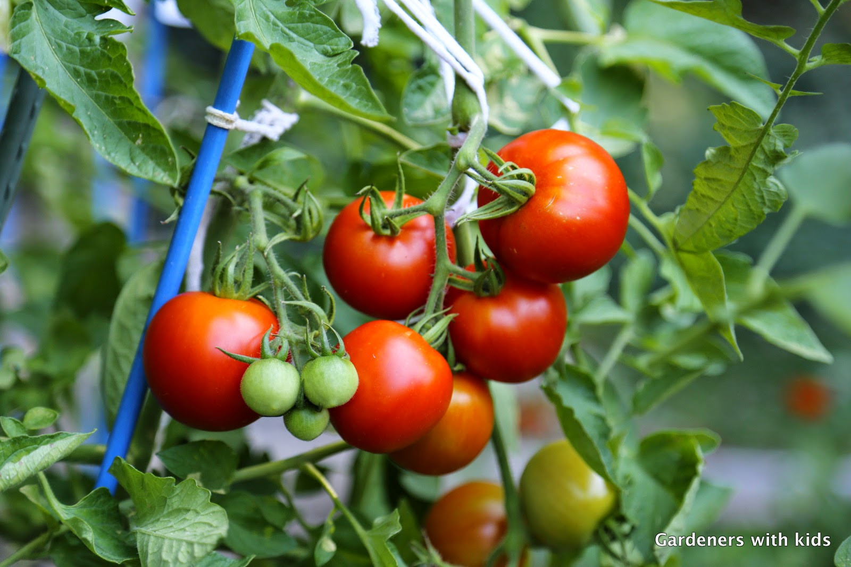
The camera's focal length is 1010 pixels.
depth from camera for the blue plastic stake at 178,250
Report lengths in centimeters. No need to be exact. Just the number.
46

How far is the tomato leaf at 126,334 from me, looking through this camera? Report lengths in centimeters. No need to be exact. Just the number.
51

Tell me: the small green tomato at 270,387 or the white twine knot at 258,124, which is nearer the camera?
small green tomato

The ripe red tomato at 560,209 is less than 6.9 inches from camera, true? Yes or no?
No

